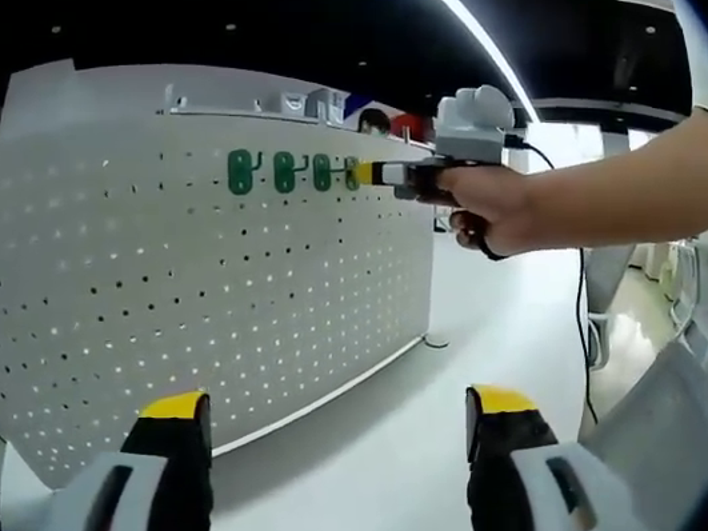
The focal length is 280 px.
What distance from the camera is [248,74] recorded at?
7.733 ft

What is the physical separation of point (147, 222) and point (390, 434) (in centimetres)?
36.1

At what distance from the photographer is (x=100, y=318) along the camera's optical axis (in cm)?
16.5

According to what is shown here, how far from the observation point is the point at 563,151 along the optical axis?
12.915 ft

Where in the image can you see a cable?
(580, 326)

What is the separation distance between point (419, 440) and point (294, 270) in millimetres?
264

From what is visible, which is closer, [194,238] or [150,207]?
[150,207]

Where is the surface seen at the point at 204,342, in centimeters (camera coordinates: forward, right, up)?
(24.4, -14.7, -7.7)

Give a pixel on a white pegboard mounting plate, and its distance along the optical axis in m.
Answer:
(172,286), 0.215 m

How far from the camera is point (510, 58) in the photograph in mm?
2519

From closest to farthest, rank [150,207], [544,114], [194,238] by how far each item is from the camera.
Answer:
[150,207]
[194,238]
[544,114]

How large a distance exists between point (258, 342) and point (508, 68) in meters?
3.64

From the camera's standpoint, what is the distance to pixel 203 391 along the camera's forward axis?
0.810ft

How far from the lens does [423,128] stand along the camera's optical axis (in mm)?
4379

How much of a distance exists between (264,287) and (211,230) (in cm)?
8.5

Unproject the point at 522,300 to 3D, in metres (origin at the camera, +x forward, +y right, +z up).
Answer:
(0.720, 0.495, -0.103)

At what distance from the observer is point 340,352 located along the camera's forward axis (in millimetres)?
391

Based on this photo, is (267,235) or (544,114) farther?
(544,114)

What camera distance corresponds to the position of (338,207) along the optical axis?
34.3 cm
